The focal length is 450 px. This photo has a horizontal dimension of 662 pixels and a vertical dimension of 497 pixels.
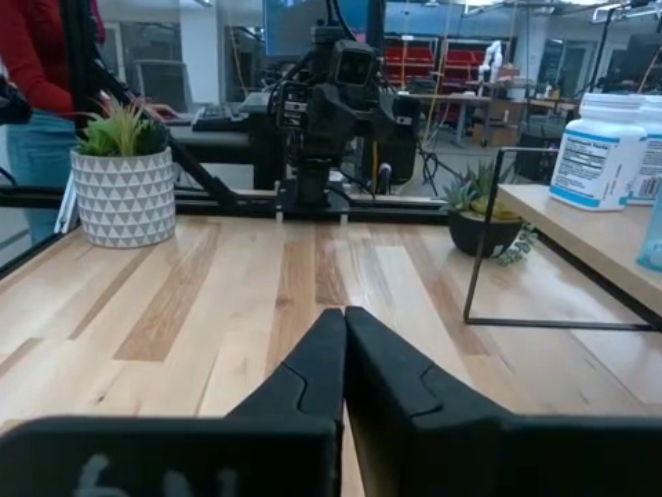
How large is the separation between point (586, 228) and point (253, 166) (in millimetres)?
963

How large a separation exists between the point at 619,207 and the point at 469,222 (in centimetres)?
25.9

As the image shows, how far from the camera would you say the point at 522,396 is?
371 millimetres

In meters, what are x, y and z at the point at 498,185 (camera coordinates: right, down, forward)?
(0.151, -0.057, 0.418)

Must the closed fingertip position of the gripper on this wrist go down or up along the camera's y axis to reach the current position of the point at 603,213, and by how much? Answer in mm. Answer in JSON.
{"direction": "up", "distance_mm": 47}

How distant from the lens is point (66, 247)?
1.923 feet

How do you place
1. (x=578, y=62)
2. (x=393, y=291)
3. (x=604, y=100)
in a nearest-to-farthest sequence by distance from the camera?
(x=604, y=100) → (x=393, y=291) → (x=578, y=62)

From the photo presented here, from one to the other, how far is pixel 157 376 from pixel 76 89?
498 mm

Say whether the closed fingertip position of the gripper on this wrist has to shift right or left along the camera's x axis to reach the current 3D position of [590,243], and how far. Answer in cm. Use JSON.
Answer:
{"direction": "right", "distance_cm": 15.5}

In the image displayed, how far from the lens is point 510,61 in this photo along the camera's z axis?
10.388 ft

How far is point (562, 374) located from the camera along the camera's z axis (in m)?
0.40

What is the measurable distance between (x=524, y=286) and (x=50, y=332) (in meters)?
0.53

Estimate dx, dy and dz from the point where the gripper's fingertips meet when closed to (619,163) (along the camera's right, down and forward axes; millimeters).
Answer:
(205, -82, 227)

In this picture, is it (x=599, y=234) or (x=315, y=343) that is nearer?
(x=315, y=343)

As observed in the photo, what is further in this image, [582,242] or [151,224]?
[151,224]

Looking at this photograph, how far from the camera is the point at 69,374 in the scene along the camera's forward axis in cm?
35.1

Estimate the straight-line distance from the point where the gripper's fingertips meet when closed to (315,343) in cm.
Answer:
2.6

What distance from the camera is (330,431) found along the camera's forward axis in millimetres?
36

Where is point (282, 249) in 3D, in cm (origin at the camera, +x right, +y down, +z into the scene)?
(-7.0, 0.1, 63.1)

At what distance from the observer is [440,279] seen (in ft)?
1.88

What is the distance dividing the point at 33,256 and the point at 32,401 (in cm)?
30.5

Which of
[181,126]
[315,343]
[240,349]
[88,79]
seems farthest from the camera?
[181,126]

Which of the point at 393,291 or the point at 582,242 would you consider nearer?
the point at 582,242

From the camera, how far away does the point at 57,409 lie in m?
0.32

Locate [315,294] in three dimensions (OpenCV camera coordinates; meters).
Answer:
(-0.019, 0.053, 0.509)

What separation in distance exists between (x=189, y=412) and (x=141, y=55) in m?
3.46

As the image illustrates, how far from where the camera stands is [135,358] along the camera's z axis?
1.236 feet
